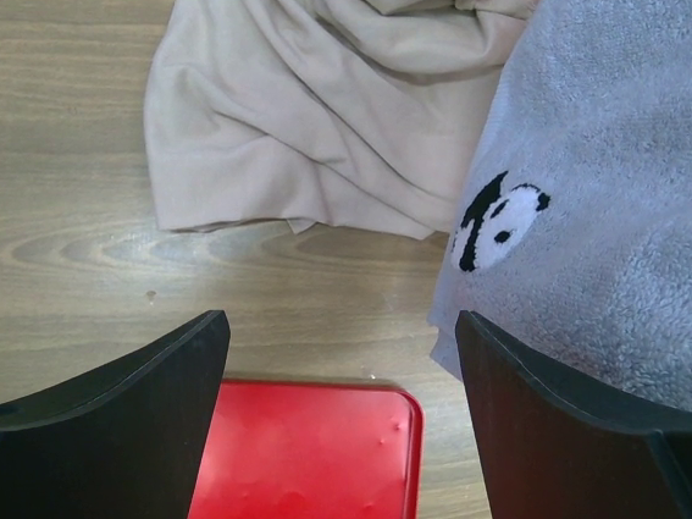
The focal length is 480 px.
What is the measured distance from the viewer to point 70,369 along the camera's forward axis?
0.295 meters

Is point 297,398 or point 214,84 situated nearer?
point 214,84

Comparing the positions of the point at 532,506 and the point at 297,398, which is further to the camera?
the point at 297,398

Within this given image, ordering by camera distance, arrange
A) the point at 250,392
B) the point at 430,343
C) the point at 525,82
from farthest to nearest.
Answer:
the point at 430,343 → the point at 250,392 → the point at 525,82

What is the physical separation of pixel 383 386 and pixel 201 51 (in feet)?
0.805

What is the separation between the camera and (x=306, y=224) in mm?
314

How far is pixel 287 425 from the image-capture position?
31.8cm

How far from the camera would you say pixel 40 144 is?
29.1 cm

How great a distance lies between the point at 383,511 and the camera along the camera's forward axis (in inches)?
12.99

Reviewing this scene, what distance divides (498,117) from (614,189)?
0.382 ft

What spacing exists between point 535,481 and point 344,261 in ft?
0.814

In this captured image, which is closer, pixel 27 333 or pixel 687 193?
pixel 687 193

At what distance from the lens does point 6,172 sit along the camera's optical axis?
0.945 feet

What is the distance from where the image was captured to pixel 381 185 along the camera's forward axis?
0.315 m

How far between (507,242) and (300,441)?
0.210 m

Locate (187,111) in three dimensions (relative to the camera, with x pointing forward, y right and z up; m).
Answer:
(0.285, -0.094, 0.087)

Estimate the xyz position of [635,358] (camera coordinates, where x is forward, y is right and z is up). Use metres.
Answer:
(0.102, 0.064, -0.022)

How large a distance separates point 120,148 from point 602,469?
31.1cm

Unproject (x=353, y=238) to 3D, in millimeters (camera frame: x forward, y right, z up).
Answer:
(328, 5, 14)

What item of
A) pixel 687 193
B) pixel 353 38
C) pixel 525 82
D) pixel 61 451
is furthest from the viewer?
pixel 353 38

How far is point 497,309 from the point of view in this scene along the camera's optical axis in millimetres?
165

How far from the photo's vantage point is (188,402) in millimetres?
117

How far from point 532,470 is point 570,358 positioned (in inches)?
1.93
